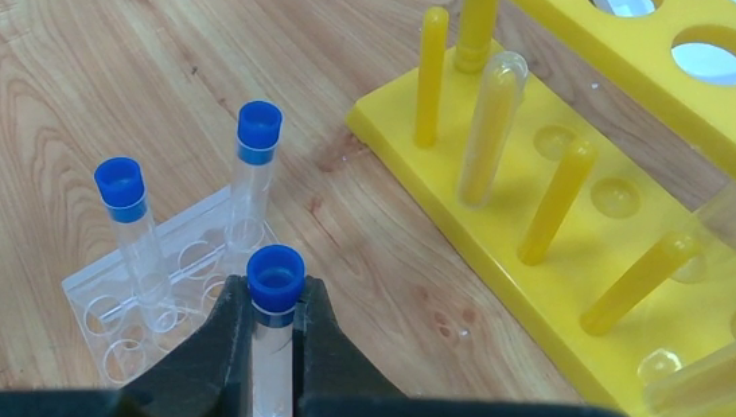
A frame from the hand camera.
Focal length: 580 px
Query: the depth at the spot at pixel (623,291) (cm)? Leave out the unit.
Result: 17.8
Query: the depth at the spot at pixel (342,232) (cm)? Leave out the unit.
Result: 24.3
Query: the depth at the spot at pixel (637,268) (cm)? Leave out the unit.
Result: 16.7
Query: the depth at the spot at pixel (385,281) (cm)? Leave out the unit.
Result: 23.2
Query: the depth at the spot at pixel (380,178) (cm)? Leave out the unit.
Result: 25.5
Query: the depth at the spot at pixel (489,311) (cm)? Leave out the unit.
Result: 22.5
